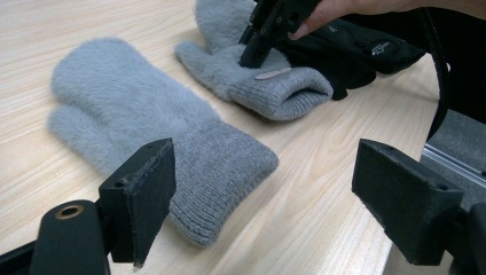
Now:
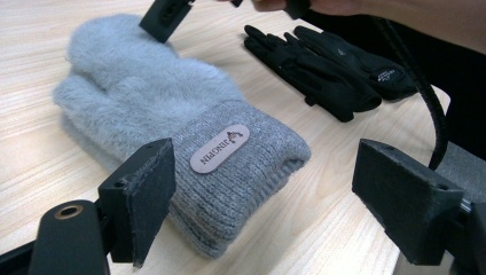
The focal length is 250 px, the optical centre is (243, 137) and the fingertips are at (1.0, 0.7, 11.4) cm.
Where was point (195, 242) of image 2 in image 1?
[185, 231]
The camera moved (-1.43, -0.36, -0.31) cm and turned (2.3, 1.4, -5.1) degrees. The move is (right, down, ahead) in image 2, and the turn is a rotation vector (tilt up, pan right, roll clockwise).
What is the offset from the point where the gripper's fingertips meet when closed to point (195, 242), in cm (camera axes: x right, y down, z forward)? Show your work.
Same point in image 1: (185, 231)
Lens distortion: small
Without the rotation = (185, 231) rotated by (-2.3, -1.4, 5.1) degrees = (169, 237)
Disparity in x = 169 - 195 = -26 px
Pixels from centre = 169 - 243 = -74 px
Depth = (focal length * move right - pixels from centre * move ahead) / disparity = (250 * (-1.43) - (-74) * (-0.31)) / (-26) = (-357.5 - 22.94) / (-26) = -380.44 / (-26) = 14.6 cm
Right of the camera = (x - centre x) * depth / focal length = (195 - 243) * 14.6 / 250 = -2.8 cm
Down from the camera = (y - centre y) * depth / focal length = (242 - 137) * 14.6 / 250 = 6.1 cm
From the fingertips = (right, down, depth) - fingertips = (-2.8, 6.1, 14.6) - (1.0, 0.7, 11.4) = (-3.8, 5.4, 3.2) cm
Between the fingers? no
